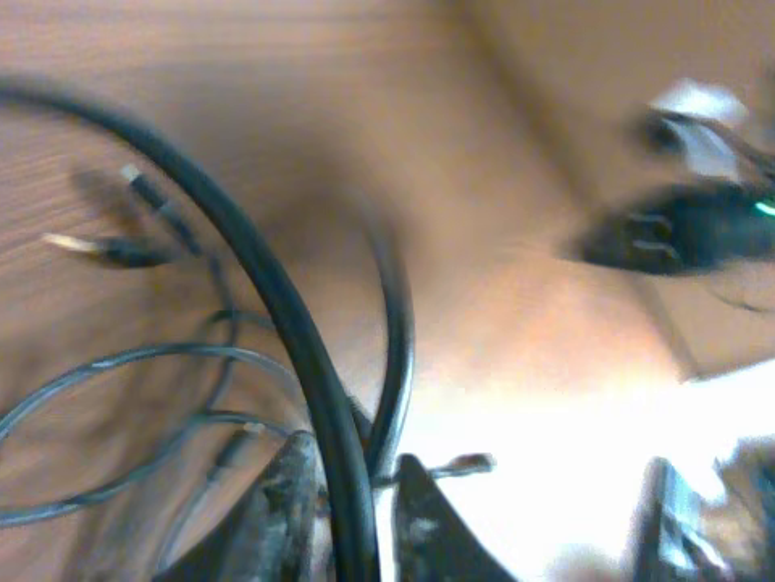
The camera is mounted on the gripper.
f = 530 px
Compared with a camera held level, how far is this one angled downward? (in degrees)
38°

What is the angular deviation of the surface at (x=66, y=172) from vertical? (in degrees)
90°

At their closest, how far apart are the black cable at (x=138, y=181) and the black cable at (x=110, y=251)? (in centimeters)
1.3 cm

